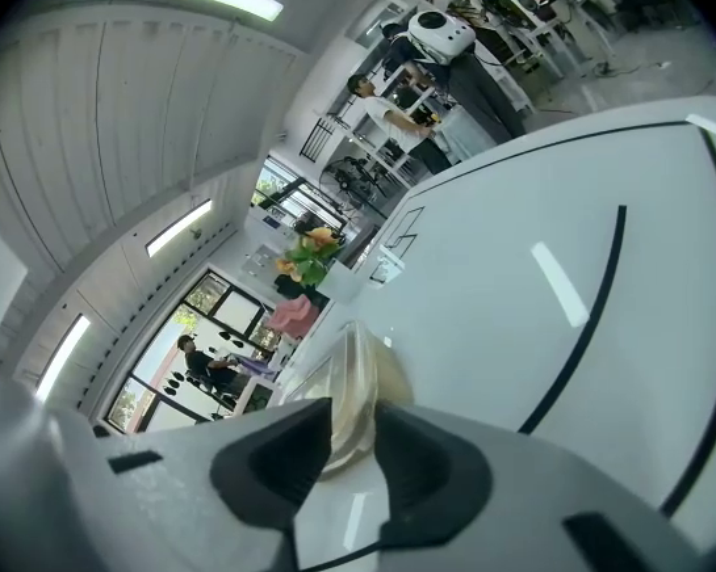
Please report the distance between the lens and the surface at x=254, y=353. roughly 3.43 meters
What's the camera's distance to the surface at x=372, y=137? roughly 2.81 meters
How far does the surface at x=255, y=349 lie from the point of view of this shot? roughly 3.48 meters
